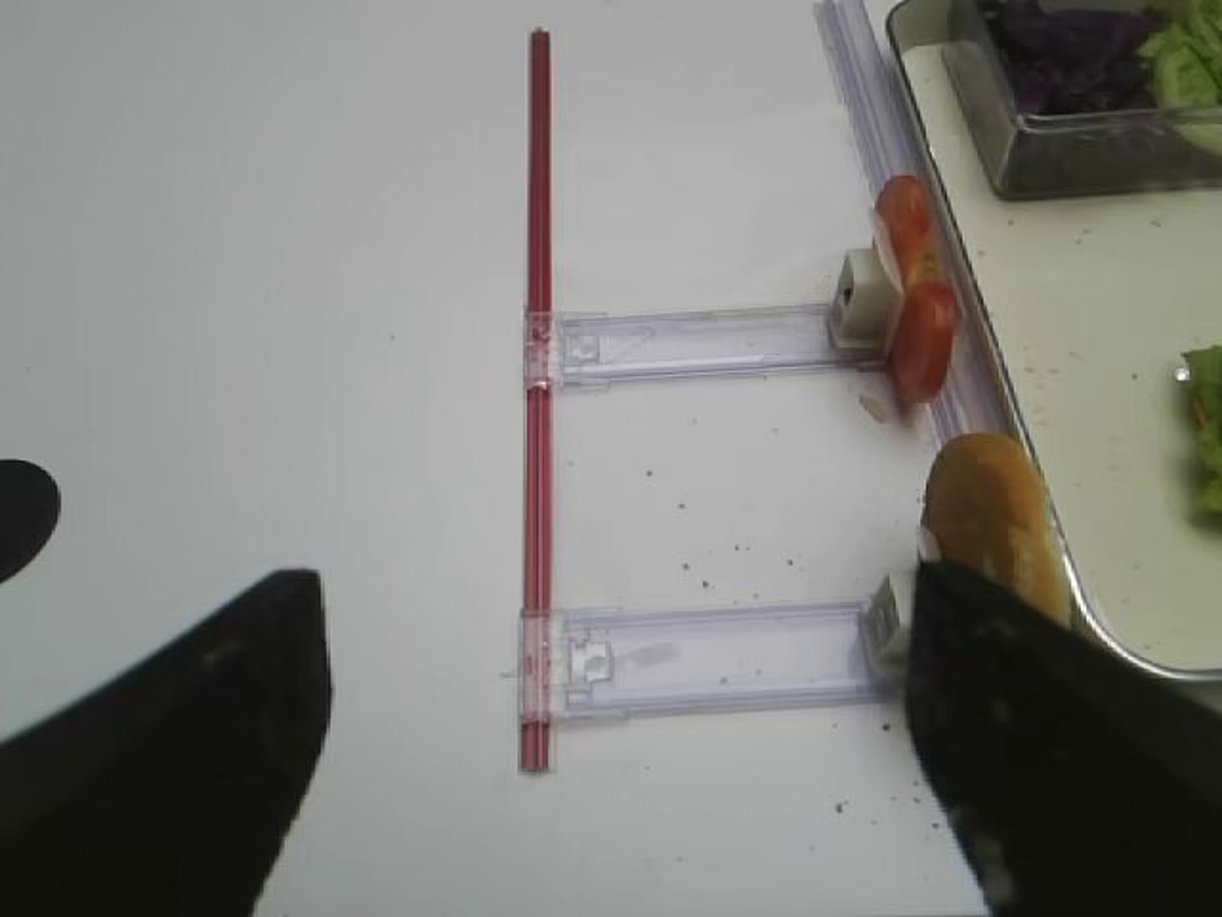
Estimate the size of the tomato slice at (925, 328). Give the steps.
Actual size ≈ 4.8 cm
Edge pixels: (910, 405), (935, 281)
Size in the image = √((935 - 910)² + (405 - 281)²) = 126 px
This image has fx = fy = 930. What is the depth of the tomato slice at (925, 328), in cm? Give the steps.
Distance = focal length × actual size / size in the image = 930 × 4.8 / 126 = 35.4 cm
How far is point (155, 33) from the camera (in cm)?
55.2
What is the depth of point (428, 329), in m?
0.421
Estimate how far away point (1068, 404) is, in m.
0.380
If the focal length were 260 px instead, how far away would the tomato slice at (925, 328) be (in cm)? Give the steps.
Distance = focal length × actual size / size in the image = 260 × 4.8 / 126 = 9.9 cm
